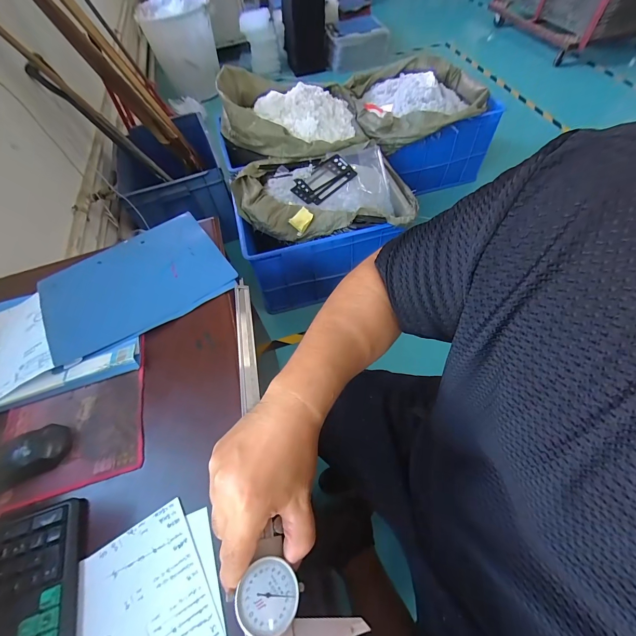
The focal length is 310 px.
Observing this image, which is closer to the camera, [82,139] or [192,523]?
[192,523]

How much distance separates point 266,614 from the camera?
211 mm

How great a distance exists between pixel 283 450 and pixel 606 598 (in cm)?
21.6

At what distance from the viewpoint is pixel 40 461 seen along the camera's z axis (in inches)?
16.39

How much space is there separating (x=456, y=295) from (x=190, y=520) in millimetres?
399

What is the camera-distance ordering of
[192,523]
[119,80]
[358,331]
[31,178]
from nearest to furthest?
[358,331] < [192,523] < [31,178] < [119,80]

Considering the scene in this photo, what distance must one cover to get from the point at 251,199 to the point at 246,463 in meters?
1.04

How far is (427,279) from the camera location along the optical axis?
0.924 feet

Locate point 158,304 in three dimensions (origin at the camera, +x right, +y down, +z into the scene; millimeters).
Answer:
(-284, -24, 559)

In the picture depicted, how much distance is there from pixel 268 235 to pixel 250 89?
0.80 meters

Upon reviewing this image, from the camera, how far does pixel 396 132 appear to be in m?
1.28

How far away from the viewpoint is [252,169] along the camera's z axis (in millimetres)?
1209

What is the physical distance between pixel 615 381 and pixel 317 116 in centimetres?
140.5

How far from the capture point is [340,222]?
1.05m

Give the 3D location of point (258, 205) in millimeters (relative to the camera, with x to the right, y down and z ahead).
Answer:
(-207, -391, 1087)

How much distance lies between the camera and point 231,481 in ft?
0.73

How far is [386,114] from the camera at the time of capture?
1.37m

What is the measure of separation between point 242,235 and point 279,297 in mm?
275

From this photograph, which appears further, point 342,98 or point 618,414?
point 342,98

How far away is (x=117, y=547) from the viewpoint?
0.37 meters

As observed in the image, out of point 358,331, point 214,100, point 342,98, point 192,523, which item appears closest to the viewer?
point 358,331

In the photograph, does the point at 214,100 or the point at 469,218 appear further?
the point at 214,100

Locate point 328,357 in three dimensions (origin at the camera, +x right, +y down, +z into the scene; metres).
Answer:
(0.010, 0.036, 0.285)
